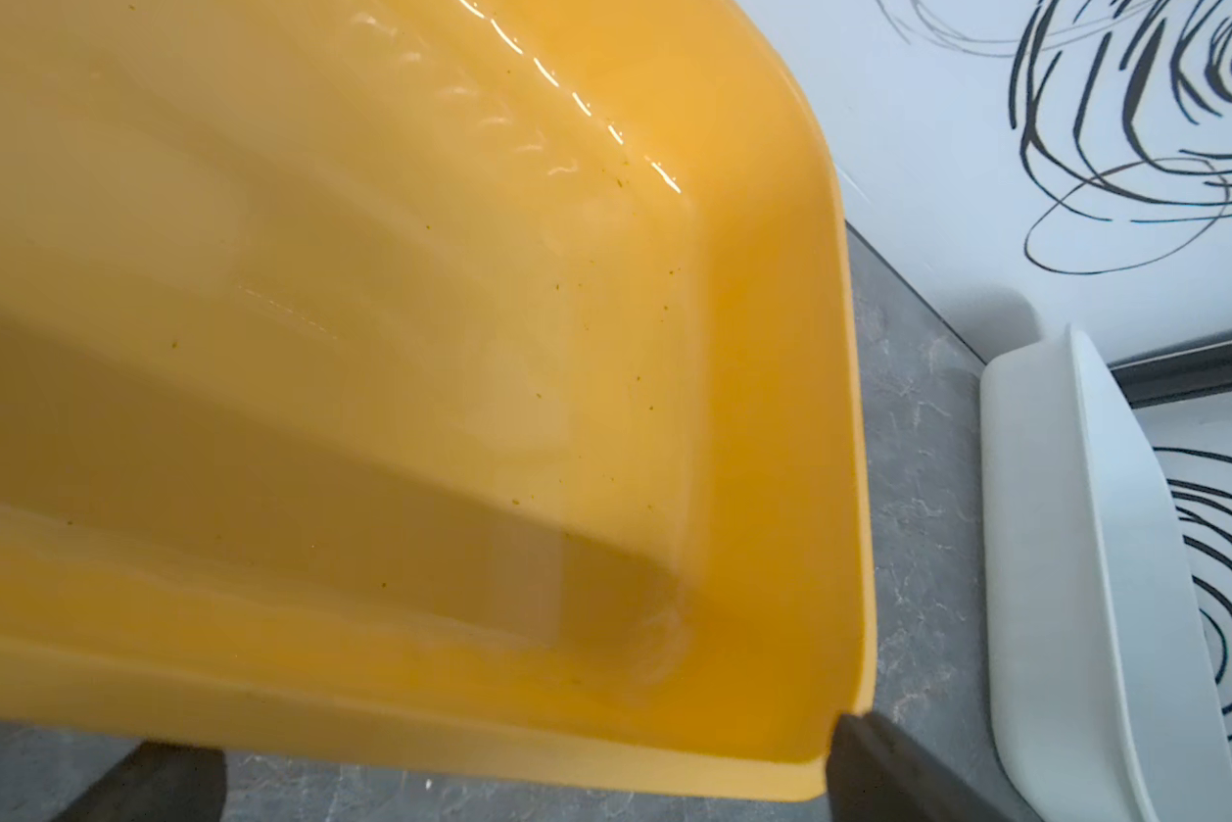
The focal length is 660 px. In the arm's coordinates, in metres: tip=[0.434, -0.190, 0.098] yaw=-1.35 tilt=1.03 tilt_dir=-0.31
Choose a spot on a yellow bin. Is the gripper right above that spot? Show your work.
Yellow bin: at (224, 332)
Where the gripper would land: (297, 702)
Offset right in the image ≈ -0.028 m
Offset up in the image ≈ 0.080 m
Image right, in the arm's axes = (cos(yaw), sin(yaw)) = (cos(-1.35), sin(-1.35)) = (0.219, -0.976)
Image up, in the arm's axes = (-sin(yaw), cos(yaw)) = (0.976, 0.219)
Move = offset right · image right + offset up · image up = -0.028 · (0.219, -0.976) + 0.080 · (0.976, 0.219) = (0.072, 0.045) m
New position = tip + move = (0.434, -0.190) + (0.072, 0.045) = (0.506, -0.145) m
Length of the move = √(0.072² + 0.045²) = 0.085 m
Lined up (within 0.02 m)? 0.085 ≥ 0.02, so no
